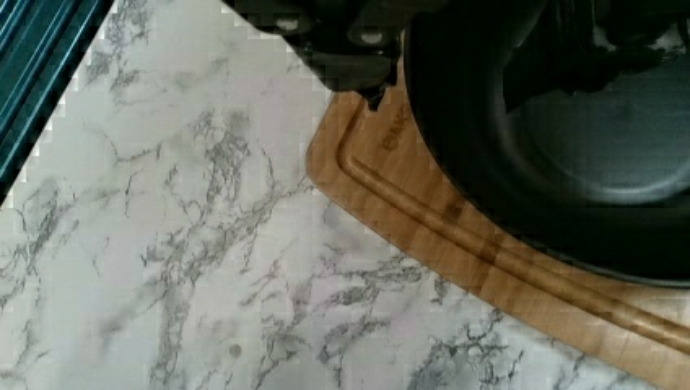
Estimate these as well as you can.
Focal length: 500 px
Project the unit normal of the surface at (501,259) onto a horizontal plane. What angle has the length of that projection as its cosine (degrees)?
86°.
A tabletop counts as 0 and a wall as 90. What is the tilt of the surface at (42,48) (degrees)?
10°.
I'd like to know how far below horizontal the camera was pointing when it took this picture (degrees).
68°.
